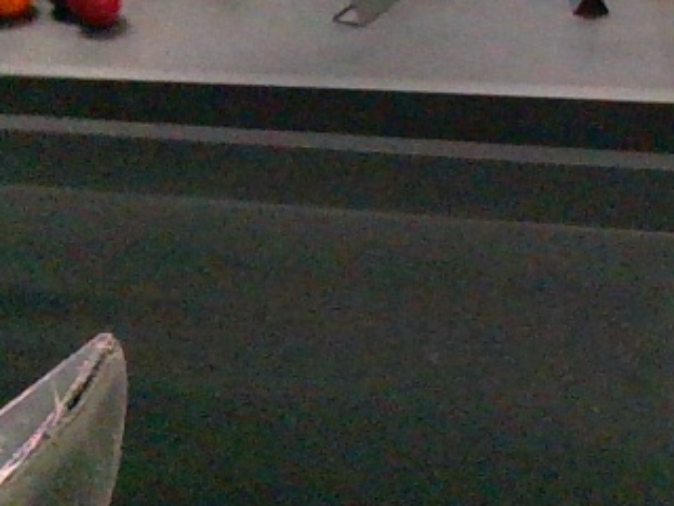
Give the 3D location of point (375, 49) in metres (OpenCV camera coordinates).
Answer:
(0.055, -0.285, 1.154)

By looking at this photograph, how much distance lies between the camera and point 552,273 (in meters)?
0.747

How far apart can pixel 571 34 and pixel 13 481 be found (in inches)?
46.71

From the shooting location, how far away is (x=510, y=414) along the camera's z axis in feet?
2.051

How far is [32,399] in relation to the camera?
0.087 metres

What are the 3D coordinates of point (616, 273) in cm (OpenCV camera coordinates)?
(25.1, 1.8, 74.0)

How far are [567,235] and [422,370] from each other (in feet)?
0.721

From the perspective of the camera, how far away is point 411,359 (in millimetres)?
678

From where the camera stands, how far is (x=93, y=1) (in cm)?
125.4

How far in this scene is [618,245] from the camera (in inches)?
30.26

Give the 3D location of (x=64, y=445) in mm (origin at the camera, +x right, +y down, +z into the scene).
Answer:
(-26, 19, 85)

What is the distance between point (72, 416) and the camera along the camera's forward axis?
8.7 cm

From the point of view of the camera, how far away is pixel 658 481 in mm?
564

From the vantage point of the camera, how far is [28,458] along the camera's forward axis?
0.263 ft
